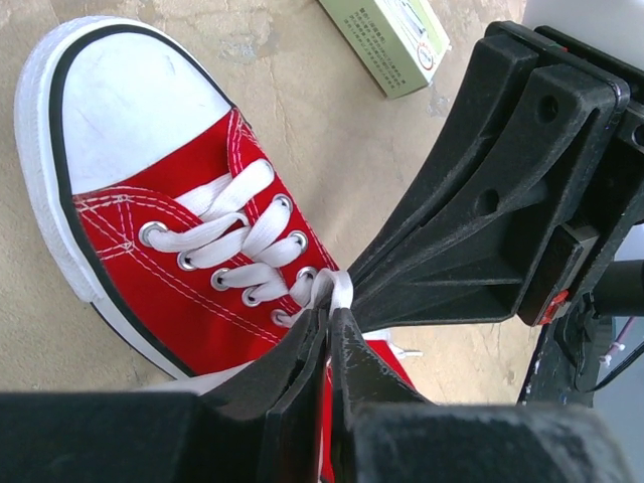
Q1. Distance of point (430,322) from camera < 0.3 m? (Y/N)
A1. Y

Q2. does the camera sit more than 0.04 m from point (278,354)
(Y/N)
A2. Y

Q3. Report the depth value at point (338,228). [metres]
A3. ~0.259 m

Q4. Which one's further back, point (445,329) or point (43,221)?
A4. point (445,329)

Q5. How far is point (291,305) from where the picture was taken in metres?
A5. ~0.184 m

